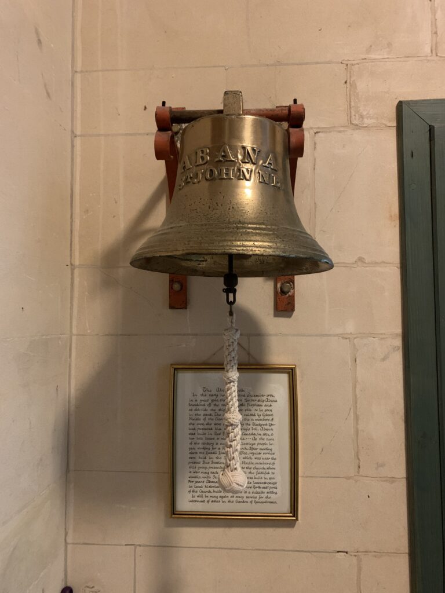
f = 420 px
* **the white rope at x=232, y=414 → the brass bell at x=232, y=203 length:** 386 millimetres
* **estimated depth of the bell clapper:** 757 millimetres
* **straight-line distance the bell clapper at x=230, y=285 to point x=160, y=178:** 404 millimetres
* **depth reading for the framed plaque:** 961 millimetres
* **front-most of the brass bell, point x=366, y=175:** the brass bell
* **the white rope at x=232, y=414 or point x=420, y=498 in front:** the white rope at x=232, y=414
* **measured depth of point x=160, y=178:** 1014 millimetres
